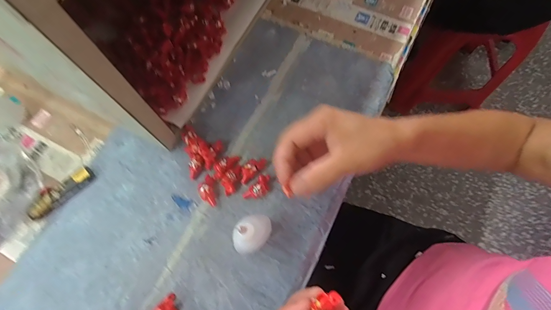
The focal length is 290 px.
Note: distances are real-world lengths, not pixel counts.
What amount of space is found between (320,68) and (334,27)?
0.075 meters

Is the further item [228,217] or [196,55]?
[196,55]

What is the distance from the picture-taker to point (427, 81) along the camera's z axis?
1108 mm

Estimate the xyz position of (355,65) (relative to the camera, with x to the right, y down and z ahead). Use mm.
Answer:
(110, -123, 399)

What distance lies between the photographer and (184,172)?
1.169 feet

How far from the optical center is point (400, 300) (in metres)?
0.358

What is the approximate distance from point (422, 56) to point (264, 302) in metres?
1.091

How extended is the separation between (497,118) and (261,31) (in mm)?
320

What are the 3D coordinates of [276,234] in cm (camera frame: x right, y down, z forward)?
(0.1, 9.0, 32.9)

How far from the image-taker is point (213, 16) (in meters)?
0.408

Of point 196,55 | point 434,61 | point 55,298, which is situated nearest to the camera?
point 55,298

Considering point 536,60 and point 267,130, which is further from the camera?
point 536,60

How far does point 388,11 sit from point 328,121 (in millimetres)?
277

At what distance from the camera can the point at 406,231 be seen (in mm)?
444

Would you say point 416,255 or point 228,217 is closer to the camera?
point 228,217

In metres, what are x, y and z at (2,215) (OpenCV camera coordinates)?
(-0.293, 0.065, 0.310)

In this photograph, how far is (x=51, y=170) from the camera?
364 millimetres

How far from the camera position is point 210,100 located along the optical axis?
15.46 inches

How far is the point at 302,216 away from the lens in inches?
13.15

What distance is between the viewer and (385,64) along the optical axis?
399 mm

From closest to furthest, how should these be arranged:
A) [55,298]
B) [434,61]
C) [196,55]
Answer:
[55,298], [196,55], [434,61]

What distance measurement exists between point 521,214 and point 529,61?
65.4cm

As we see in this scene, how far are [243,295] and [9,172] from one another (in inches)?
11.90
